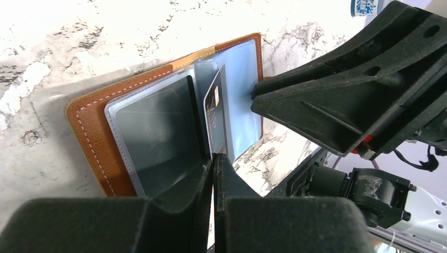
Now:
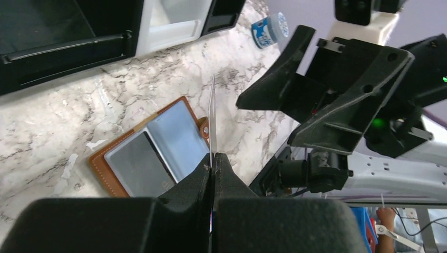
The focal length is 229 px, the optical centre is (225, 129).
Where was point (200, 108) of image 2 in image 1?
[270, 64]
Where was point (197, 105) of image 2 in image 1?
[269, 59]
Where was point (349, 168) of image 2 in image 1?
[406, 209]
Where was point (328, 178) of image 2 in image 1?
[371, 213]
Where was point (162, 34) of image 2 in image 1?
out of view
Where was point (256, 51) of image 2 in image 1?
[349, 17]
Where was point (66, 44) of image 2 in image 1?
out of view
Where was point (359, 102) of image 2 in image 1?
moved
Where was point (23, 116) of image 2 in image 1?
out of view
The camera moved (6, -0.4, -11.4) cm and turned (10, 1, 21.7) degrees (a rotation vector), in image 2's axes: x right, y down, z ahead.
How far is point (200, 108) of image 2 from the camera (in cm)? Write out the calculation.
In image 1: (270, 64)
Lens distortion: small
Corrected for the turn = (270, 64) rotated by (-10, -1, -21.7) degrees = (246, 94)
Parallax in x = 246 - 200 = 46 px
Pixels from centre = 246 - 225 = 21 px
Depth = (focal length × move right - pixels from centre × move ahead) / parallax = (229 × 6 - 21 × (-11.4)) / 46 = (1374 - (-239.4)) / 46 = 1613.4 / 46 = 35.1 cm
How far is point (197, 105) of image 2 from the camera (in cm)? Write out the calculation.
In image 1: (269, 59)
Lens distortion: small
Corrected for the turn = (269, 59) rotated by (-10, -1, -21.7) degrees = (243, 90)
Parallax in x = 243 - 197 = 46 px
Pixels from centre = 243 - 225 = 18 px
Depth = (focal length × move right - pixels from centre × move ahead) / parallax = (229 × 6 - 18 × (-11.4)) / 46 = (1374 - (-205.2)) / 46 = 1579.2 / 46 = 34.3 cm
